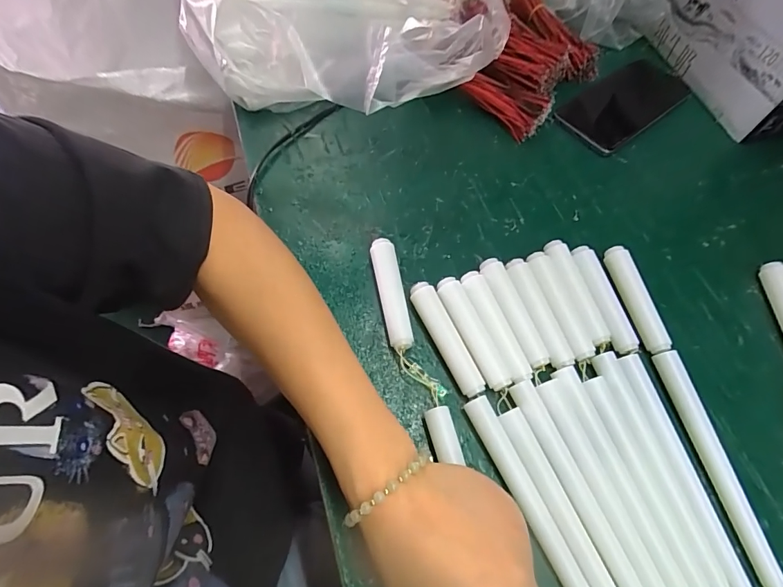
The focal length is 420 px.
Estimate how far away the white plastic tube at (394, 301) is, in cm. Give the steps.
Edges: (379, 237), (404, 350)
Actual span ≈ 8.8 cm
Span in pixels = √((404 − 379)² + (350 − 237)²) = 116 px
Depth = focal length × actual span / span in pixels = 420 × 8.8 / 116 = 31.9 cm
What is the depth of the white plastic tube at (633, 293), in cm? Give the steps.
Edges: (612, 246), (662, 351)
Actual span ≈ 9.0 cm
Span in pixels = √((662 − 612)² + (351 − 246)²) = 116 px
Depth = focal length × actual span / span in pixels = 420 × 9.0 / 116 = 32.6 cm
